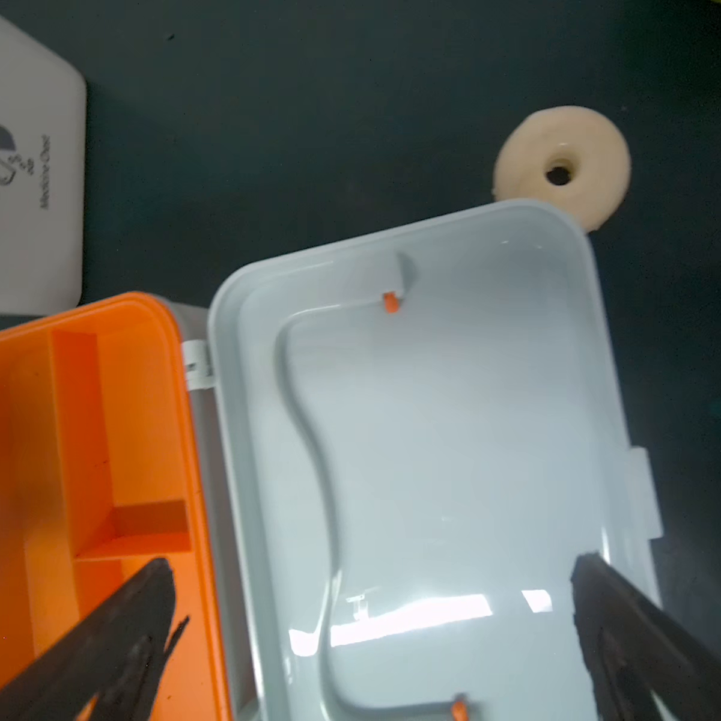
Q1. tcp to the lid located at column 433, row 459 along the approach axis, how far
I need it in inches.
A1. 3.1 inches

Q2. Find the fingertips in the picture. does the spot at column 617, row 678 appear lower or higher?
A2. Lower

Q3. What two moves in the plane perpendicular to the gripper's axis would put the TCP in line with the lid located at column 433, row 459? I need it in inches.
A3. Right 1.2 inches; down 1.2 inches

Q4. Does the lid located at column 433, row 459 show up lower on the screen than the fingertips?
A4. No

